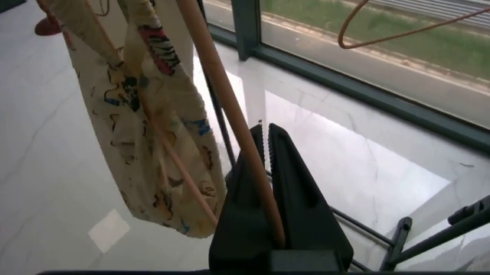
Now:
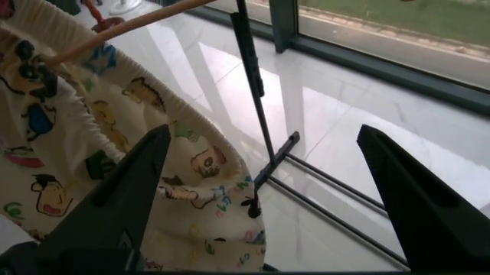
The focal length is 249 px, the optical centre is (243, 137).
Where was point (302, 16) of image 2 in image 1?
[265, 22]
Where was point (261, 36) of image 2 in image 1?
[225, 42]
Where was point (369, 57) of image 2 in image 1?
[326, 68]
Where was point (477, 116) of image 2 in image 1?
[417, 125]
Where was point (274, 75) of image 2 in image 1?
[238, 78]
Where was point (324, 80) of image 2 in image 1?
[285, 88]
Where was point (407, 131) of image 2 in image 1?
[360, 138]
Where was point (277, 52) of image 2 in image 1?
[240, 59]
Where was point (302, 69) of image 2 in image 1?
[264, 76]
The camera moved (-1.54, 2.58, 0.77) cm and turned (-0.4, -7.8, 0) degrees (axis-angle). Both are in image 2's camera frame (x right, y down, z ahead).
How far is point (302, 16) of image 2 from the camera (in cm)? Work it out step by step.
Match in image 1: (265, 22)
Lens distortion: small
Corrected for the turn = (265, 22) rotated by (0.4, 7.8, 0) degrees = (300, 17)
Parallax in x = 300 - 302 = -2 px, too small to triangulate
Depth ≈ 147.5 cm
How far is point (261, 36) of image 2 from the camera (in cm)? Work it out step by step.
Match in image 1: (225, 42)
Lens distortion: small
Corrected for the turn = (225, 42) rotated by (0.4, 7.8, 0) degrees = (259, 40)
Parallax in y = 40 - 36 = 4 px, too small to triangulate
Depth ≈ 172.7 cm
